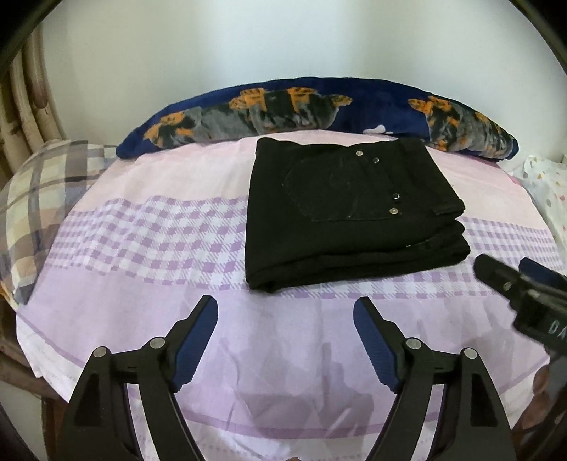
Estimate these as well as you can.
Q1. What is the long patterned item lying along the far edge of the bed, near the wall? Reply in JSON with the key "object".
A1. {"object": "rolled or folded dark blue fabric"}

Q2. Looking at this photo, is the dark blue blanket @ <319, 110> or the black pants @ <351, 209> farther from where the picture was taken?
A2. I think the dark blue blanket.

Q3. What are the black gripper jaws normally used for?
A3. They are normally used for grasping and holding objects.

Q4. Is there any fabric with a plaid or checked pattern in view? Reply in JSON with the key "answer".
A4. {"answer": "yes"}

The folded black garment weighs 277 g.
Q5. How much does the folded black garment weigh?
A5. The folded black garment weighs 277 g.

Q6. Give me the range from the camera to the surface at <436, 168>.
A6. It's 9.1 in away.

